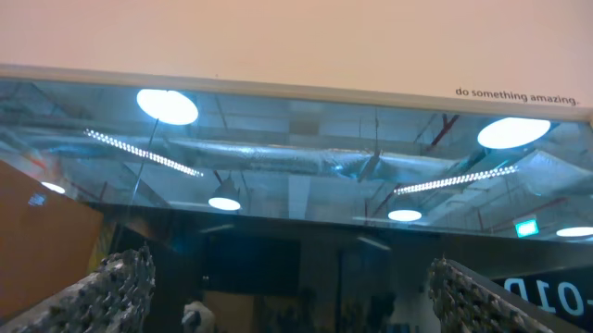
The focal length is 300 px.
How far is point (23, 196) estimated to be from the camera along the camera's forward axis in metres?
0.623

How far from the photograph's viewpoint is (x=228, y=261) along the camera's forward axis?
1.041 metres

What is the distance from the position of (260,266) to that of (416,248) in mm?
536

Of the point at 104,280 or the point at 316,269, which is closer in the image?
the point at 104,280

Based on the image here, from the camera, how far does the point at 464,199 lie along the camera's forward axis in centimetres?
141.0

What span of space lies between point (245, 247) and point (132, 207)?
16.51 inches

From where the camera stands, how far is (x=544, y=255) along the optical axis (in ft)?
3.134

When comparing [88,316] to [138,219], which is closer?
[88,316]

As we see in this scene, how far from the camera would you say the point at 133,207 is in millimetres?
1050

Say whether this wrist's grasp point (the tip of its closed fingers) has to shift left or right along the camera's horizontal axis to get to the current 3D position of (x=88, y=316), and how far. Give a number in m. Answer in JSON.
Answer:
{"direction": "left", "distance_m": 0.046}

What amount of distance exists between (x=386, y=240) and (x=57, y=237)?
0.951m

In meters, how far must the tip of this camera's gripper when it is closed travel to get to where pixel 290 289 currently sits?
0.982

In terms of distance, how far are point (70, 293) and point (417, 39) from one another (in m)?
0.985

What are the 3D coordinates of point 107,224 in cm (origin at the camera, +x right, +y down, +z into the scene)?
(-61.4, 18.5, 96.9)

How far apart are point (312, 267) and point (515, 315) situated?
1.016m

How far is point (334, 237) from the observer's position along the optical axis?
1.075m

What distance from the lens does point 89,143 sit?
3.931ft

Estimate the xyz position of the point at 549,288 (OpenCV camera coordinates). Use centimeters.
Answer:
(76.9, 36.8, 90.5)

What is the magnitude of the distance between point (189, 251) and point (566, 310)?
1181 mm

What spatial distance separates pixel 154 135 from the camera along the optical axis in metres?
1.214

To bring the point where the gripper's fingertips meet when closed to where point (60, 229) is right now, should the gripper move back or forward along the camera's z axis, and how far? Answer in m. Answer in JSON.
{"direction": "forward", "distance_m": 0.629}

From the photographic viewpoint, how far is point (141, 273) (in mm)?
90

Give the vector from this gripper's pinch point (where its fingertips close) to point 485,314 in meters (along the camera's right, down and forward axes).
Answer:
(0.049, 0.004, -0.019)

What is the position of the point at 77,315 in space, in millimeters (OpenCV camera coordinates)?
(-46, 31, 62)

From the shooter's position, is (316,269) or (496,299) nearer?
(496,299)
